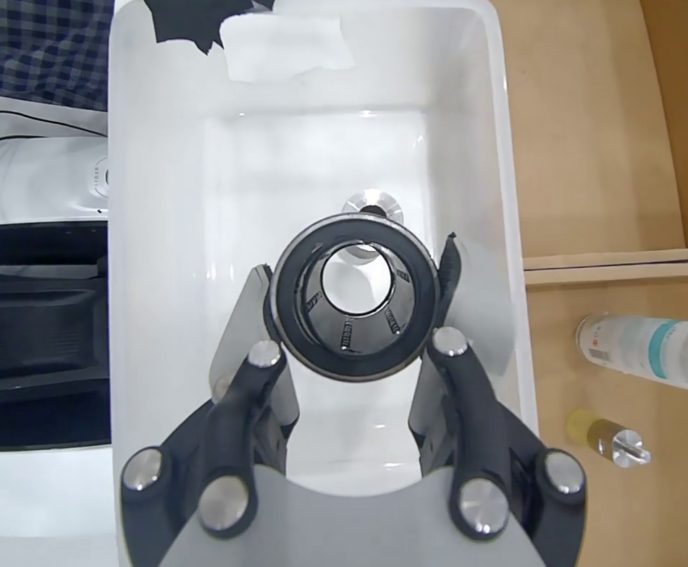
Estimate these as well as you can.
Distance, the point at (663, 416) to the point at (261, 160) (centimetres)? around 37.9 cm
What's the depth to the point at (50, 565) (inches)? around 19.5 in
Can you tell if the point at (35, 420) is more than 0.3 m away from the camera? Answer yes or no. yes
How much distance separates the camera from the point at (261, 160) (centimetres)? around 26.0 cm
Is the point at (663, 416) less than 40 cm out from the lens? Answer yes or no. yes
